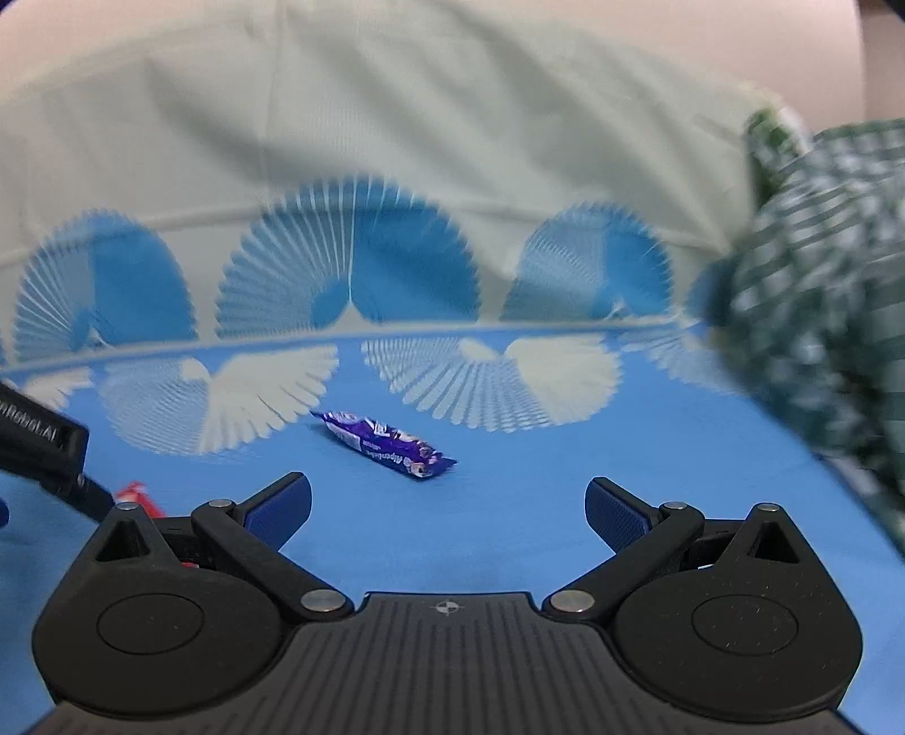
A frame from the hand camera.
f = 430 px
[request] 0.5 inches of clearance, enough for the purple snack packet at column 388, row 445? Reply YES or NO.
[reply] NO
